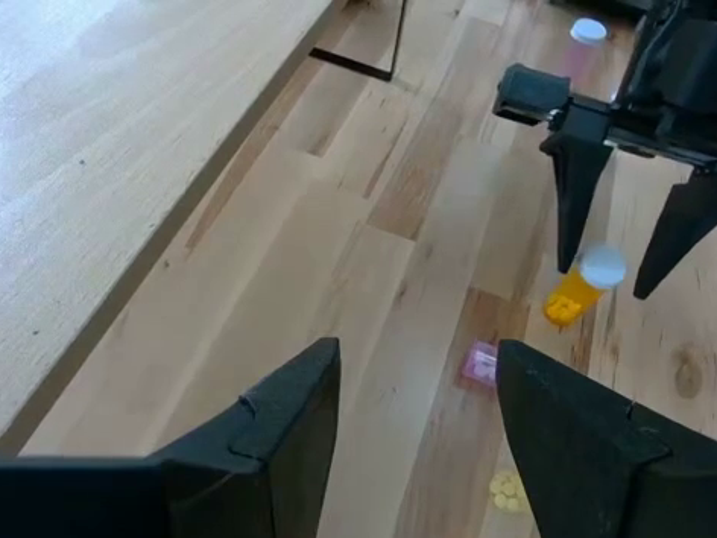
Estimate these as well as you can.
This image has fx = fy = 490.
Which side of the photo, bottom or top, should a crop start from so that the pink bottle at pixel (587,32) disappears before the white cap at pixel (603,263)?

Top.

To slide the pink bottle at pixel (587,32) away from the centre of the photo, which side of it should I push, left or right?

Left.

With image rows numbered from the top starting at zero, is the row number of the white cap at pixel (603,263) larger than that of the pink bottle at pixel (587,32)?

Yes.

